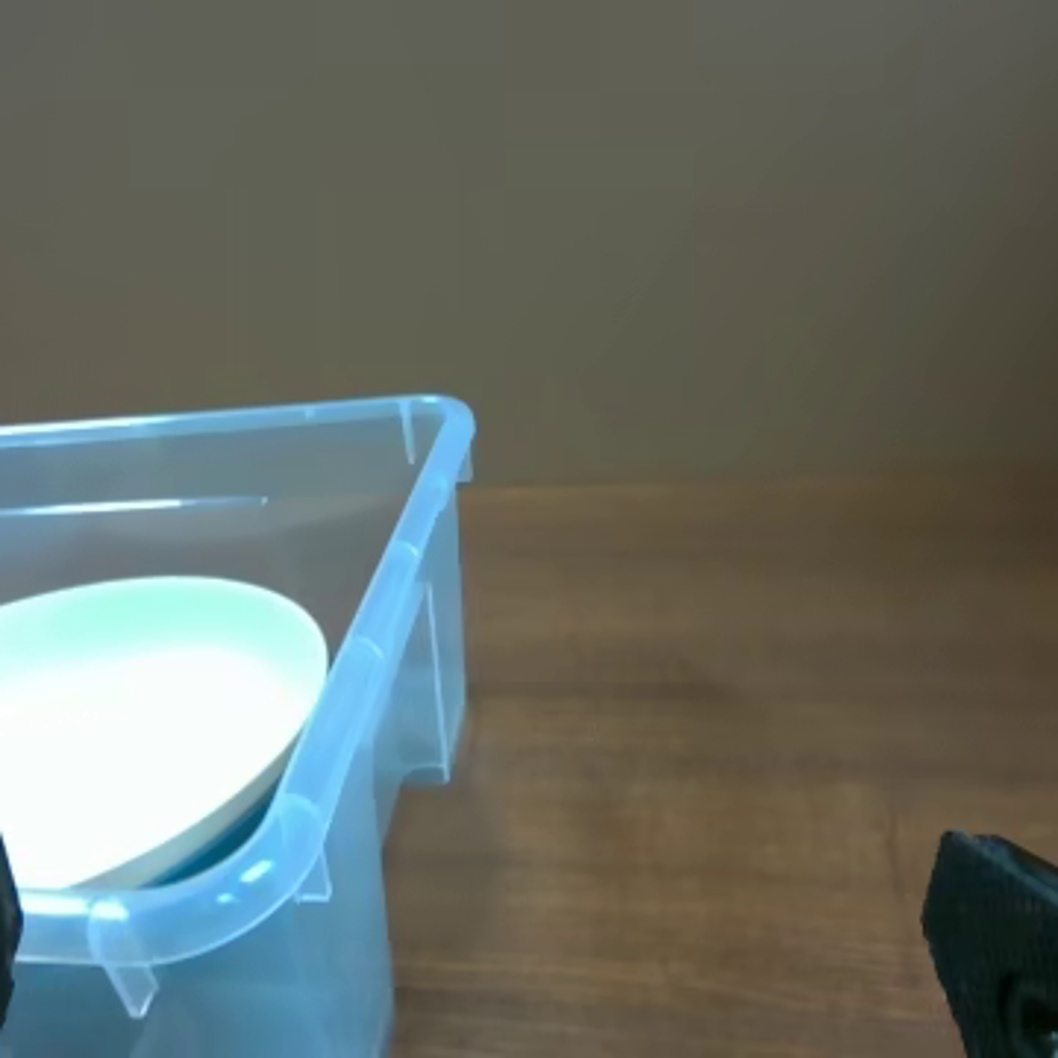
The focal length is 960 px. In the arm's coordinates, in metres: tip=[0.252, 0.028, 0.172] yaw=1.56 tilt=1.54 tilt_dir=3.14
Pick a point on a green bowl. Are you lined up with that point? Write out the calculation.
Green bowl: at (7, 733)
Going straight down, the gripper lands: below the picture
Gap right in the picture ≈ -0.218 m
Gap up in the picture ≈ 0.236 m
Picture right, in the arm's axes = (cos(yaw), sin(yaw)) = (cos(1.56), sin(1.56)) = (0.011, 1.000)
Picture up, in the arm's axes = (-sin(yaw), cos(yaw)) = (-1.000, 0.011)
Move = gap right × picture right + gap up × picture up = -0.218 × (0.011, 1.000) + 0.236 × (-1.000, 0.011) = (-0.238, -0.215) m
Target = tip + move = (0.252, 0.028) + (-0.238, -0.215) = (0.014, -0.187) m
Length of the move = √((-0.238)² + (-0.215)²) = 0.321 m
Lined up (within 0.02 m)? 0.321 ≥ 0.02, so no
